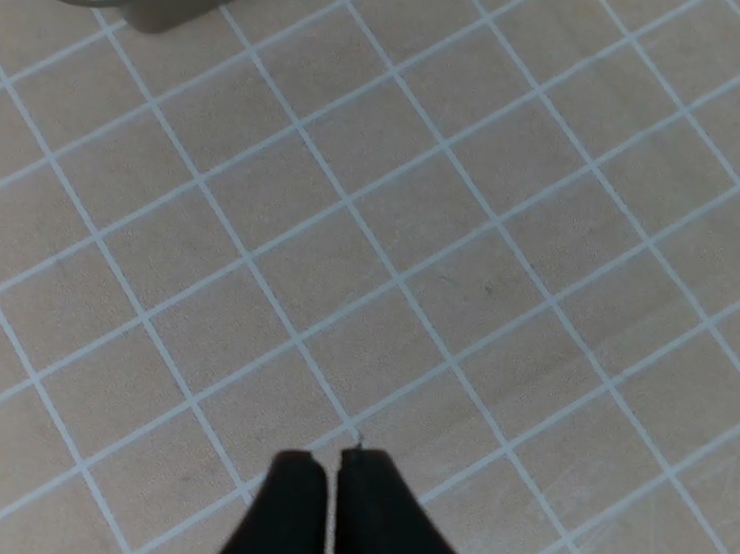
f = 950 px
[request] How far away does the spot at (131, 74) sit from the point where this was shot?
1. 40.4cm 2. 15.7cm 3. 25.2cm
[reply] 1
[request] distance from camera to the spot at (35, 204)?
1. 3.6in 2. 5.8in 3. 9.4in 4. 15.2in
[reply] 4
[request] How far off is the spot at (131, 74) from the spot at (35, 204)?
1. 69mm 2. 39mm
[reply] 1
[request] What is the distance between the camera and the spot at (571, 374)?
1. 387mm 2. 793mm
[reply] 1
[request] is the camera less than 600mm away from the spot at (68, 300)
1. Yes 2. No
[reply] 1
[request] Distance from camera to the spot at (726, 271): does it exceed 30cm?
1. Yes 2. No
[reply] 1
